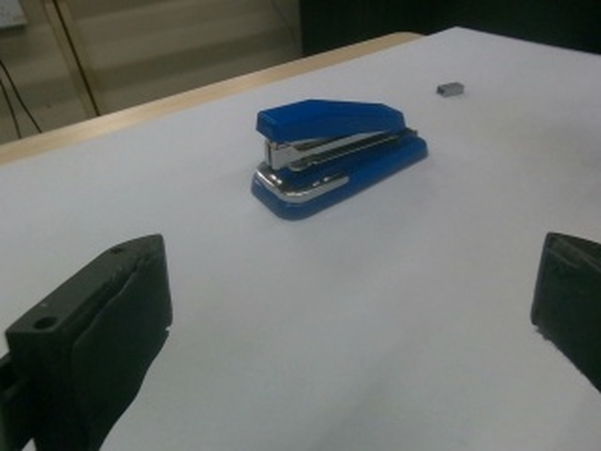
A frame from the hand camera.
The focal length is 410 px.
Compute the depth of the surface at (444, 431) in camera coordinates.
15.3 centimetres from the camera.
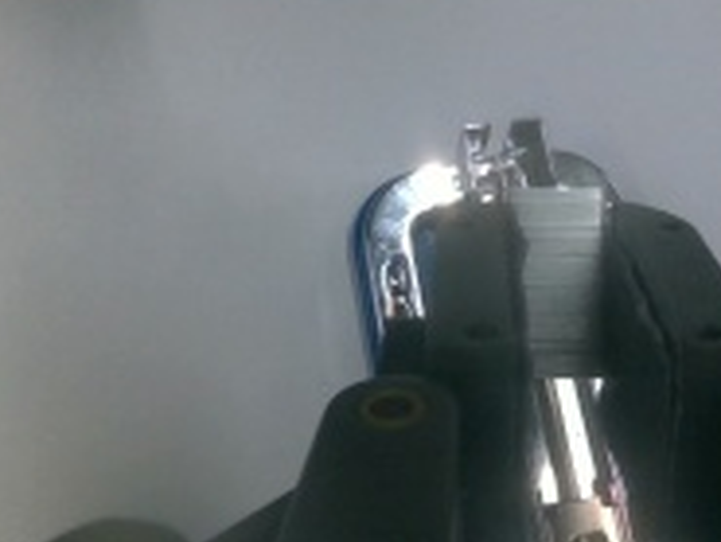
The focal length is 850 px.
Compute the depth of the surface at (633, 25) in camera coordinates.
19.6 centimetres from the camera.
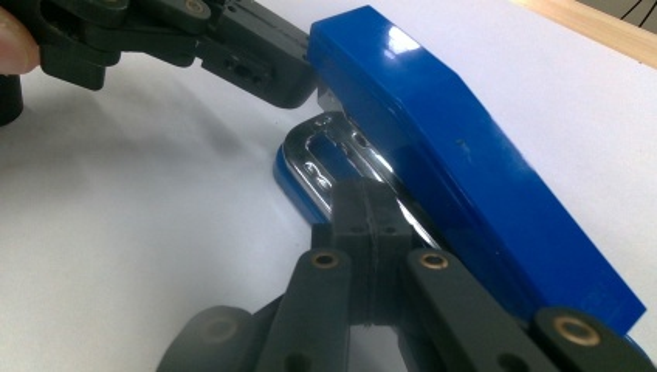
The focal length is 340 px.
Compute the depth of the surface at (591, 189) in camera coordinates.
14.0 centimetres from the camera.
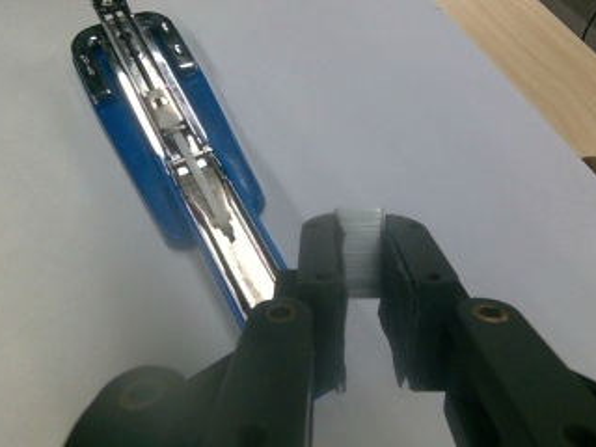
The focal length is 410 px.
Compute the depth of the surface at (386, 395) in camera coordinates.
16.6 centimetres from the camera.
